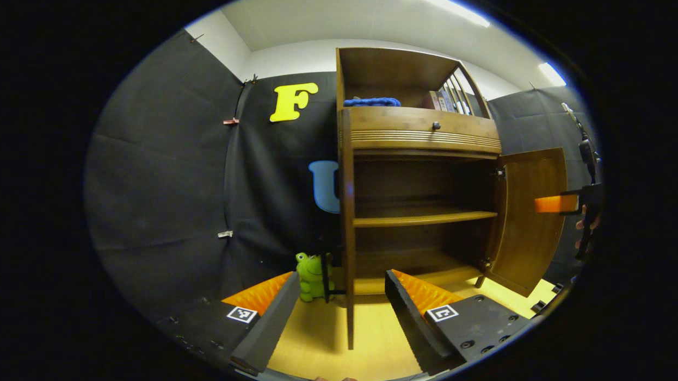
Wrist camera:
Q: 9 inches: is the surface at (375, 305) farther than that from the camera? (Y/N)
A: Y.
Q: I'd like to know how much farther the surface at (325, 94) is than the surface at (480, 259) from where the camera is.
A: The depth gap between the surface at (480, 259) and the farther surface at (325, 94) is 16.9 inches.
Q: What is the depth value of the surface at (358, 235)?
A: From the viewpoint of this photo, the surface at (358, 235) is 33.8 inches away.
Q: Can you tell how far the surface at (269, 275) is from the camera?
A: The range from the camera to the surface at (269, 275) is 37.9 inches.
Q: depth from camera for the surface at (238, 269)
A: Relative to the camera, the surface at (238, 269) sits at a depth of 33.7 inches.
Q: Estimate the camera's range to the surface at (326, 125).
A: Seen from the camera, the surface at (326, 125) lies at a depth of 36.0 inches.
